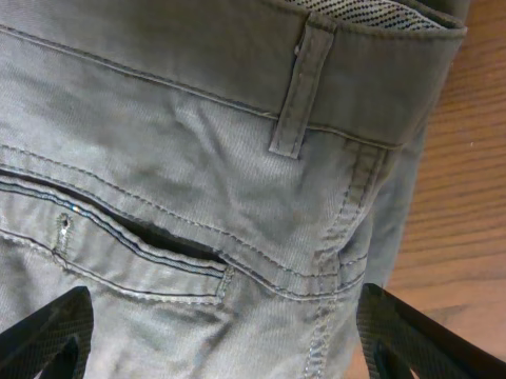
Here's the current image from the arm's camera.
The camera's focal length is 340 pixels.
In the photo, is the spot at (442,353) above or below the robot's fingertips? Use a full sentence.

The spot at (442,353) appears below the robot's fingertips in the photo.

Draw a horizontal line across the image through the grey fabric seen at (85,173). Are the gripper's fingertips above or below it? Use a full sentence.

The gripper's fingertips appear below the grey fabric seen at (85,173) in the image.

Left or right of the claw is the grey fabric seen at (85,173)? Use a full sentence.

With respect to the fingers, the grey fabric seen at (85,173) is located on the left.

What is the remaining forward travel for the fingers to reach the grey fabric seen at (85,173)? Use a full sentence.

Ignoring sideways offset, the grey fabric seen at (85,173) is ahead of the fingertips along the tool axis by 8.6 cm.

